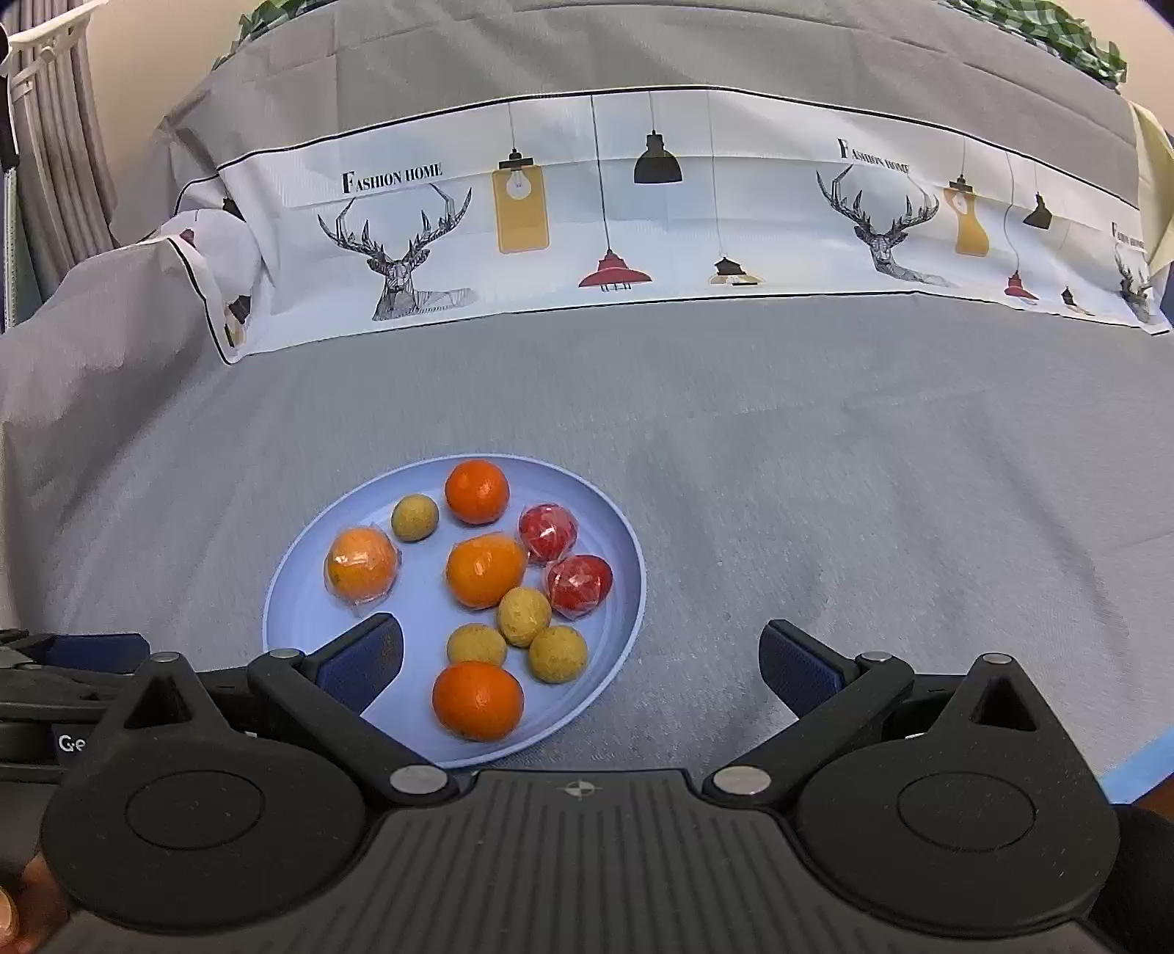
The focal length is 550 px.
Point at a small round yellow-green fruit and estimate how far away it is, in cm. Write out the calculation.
Position in the image: (556, 650)
Edge pixels: (528, 654), (587, 654)
Size in the image = 587 - 528 = 59 px
Actual size: about 2.6 cm
Distance = focal length * actual size / size in the image = 550 * 2.6 / 59 = 24.2 cm
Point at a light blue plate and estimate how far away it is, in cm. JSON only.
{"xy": [303, 617], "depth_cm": 27.1}
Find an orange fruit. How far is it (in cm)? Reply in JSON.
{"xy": [475, 697], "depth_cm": 20.5}
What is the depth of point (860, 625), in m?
0.248
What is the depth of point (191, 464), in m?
0.399
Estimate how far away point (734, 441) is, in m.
0.369
